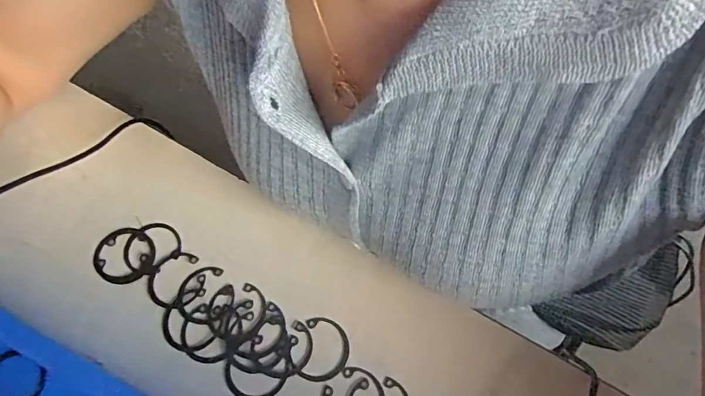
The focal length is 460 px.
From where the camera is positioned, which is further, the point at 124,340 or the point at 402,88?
the point at 124,340

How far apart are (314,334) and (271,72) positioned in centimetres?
16.1

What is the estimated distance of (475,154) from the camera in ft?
0.602

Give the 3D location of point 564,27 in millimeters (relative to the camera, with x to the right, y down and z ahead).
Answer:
(62, -50, 136)

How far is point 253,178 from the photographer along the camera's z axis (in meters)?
0.282

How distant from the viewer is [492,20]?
0.140 meters

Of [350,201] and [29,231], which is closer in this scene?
[350,201]

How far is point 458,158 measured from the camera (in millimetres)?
189

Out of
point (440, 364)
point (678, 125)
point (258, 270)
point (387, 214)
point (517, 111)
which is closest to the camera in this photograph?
point (678, 125)

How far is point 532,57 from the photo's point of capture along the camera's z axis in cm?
14.2

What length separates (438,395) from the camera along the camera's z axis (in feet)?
0.859

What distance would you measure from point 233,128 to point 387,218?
0.350 ft

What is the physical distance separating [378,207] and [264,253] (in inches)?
3.88

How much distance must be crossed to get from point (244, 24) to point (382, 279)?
0.557 ft

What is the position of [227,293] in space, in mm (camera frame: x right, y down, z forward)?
(-78, 60, 290)

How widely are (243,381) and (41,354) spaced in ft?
0.392

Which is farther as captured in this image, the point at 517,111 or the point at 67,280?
the point at 67,280

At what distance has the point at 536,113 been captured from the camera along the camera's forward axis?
0.526 feet

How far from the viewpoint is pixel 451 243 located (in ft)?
0.723

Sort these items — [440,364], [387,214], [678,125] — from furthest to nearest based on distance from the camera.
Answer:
[440,364], [387,214], [678,125]

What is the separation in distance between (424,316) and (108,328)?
0.624 feet

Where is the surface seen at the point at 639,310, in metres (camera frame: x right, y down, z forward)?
(0.248, 0.098, 0.400)

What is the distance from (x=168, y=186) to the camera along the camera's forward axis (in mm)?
326
